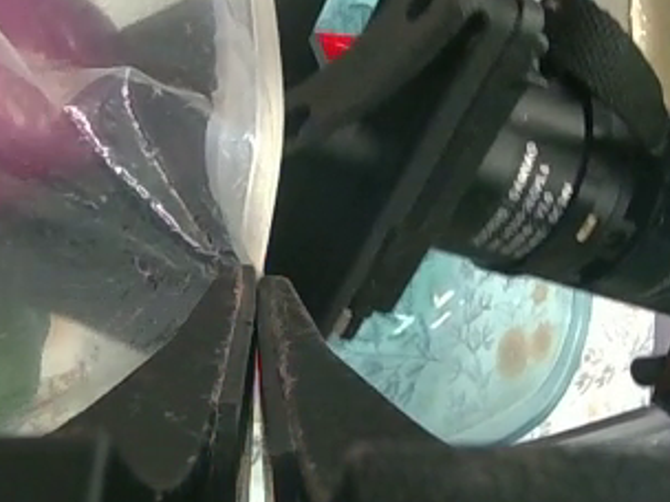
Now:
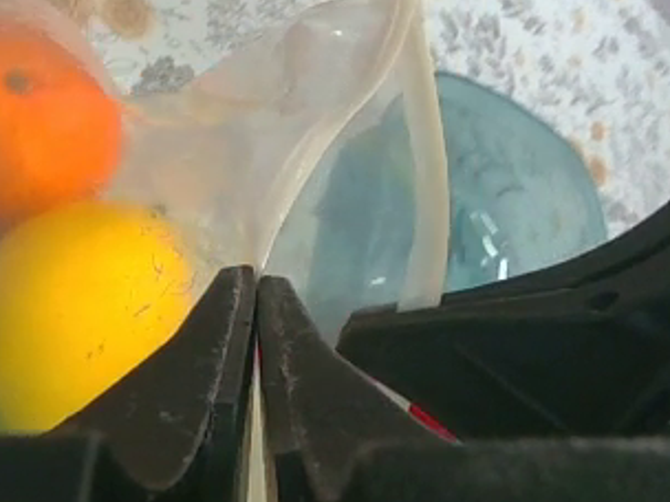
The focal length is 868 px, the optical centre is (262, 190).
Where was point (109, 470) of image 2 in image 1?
on the gripper
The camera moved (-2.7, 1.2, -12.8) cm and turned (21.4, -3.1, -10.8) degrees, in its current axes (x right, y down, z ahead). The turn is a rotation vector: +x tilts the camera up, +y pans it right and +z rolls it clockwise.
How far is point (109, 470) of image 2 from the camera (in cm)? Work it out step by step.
Match in image 1: it moves with the camera, so can't triangulate
Depth by eye ≈ 3.5 cm
